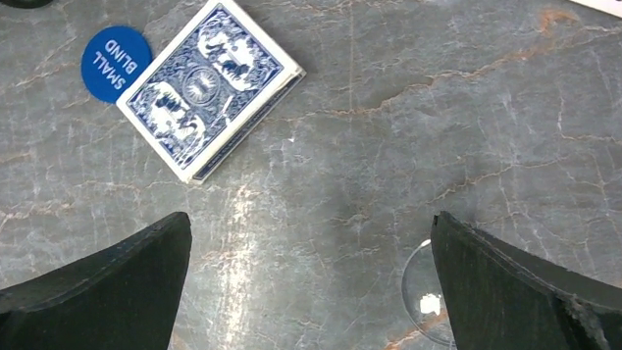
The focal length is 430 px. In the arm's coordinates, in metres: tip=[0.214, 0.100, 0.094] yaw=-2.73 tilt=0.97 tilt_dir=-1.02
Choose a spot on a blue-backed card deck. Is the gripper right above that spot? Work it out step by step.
Blue-backed card deck: pixel (223, 73)
Where the gripper would land: (342, 213)
Offset right in the picture: about -0.063 m
Offset up in the picture: about 0.076 m
Picture right, in the arm's axes = (cos(yaw), sin(yaw)) = (cos(-2.73), sin(-2.73)) = (-0.916, -0.400)
Picture up, in the arm's axes = (-sin(yaw), cos(yaw)) = (0.400, -0.916)
Move = offset right * picture right + offset up * picture up = -0.063 * (-0.916, -0.400) + 0.076 * (0.400, -0.916) = (0.088, -0.044) m
Goal = tip + move = (0.214, 0.100) + (0.088, -0.044) = (0.302, 0.056) m
Length of the move = sqrt(0.088^2 + (-0.044)^2) = 0.098 m
Lined up (within 0.02 m)? 0.098 >= 0.02, so no
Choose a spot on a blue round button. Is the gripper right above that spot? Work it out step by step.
Blue round button: pixel (116, 60)
Where the gripper would land: (342, 213)
Offset right in the picture: about -0.140 m
Offset up in the picture: about 0.093 m
Picture right, in the arm's axes = (cos(yaw), sin(yaw)) = (cos(-2.73), sin(-2.73)) = (-0.916, -0.400)
Picture up, in the arm's axes = (-sin(yaw), cos(yaw)) = (0.400, -0.916)
Move = offset right * picture right + offset up * picture up = -0.140 * (-0.916, -0.400) + 0.093 * (0.400, -0.916) = (0.165, -0.029) m
Goal = tip + move = (0.214, 0.100) + (0.165, -0.029) = (0.379, 0.071) m
Length of the move = sqrt(0.165^2 + (-0.029)^2) = 0.168 m
Lined up (within 0.02 m)? 0.168 >= 0.02, so no
